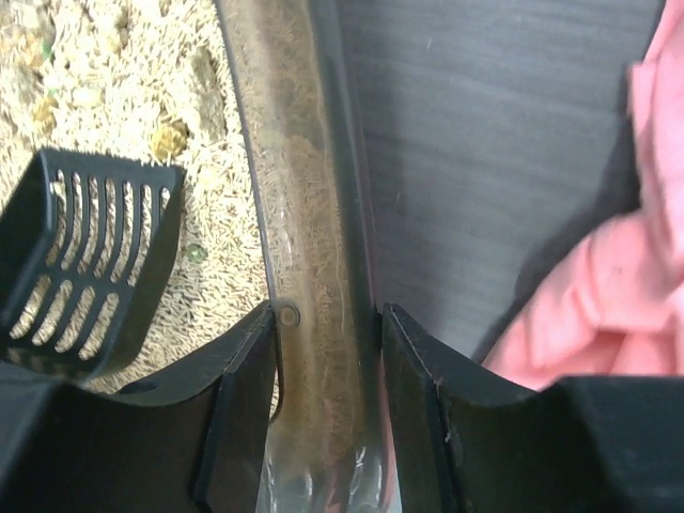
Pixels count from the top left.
[INFO] the point at (351, 234) distance from lens: 125 millimeters.
[INFO] sensor-to-point at (145, 113) distance: 201 millimeters.
[INFO] camera proximity the point at (608, 342) vs the point at (419, 78): The point at (608, 342).
[INFO] measured depth of the point at (453, 213): 198 millimeters.
[INFO] camera range to the point at (52, 97): 215 millimeters.
[INFO] the point at (421, 267) z-depth: 204 millimeters.
[INFO] straight-line distance the point at (421, 267) to the point at (453, 213): 30 millimeters.
